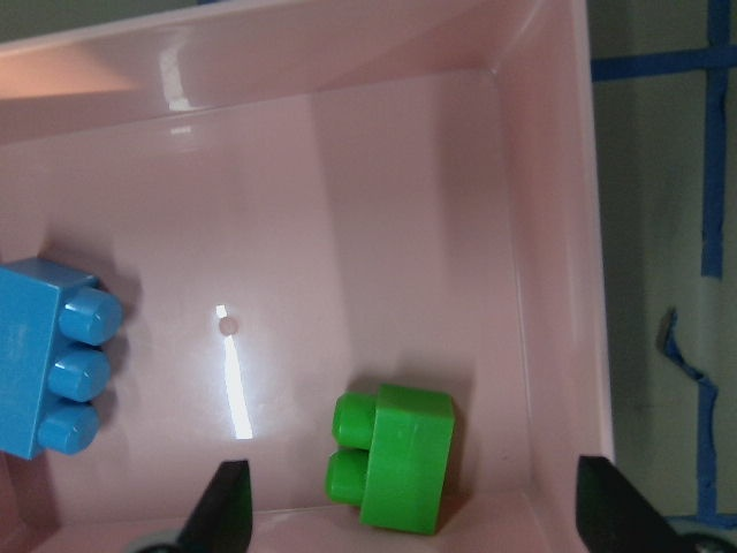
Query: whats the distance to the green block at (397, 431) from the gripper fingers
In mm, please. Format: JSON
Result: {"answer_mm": 115}
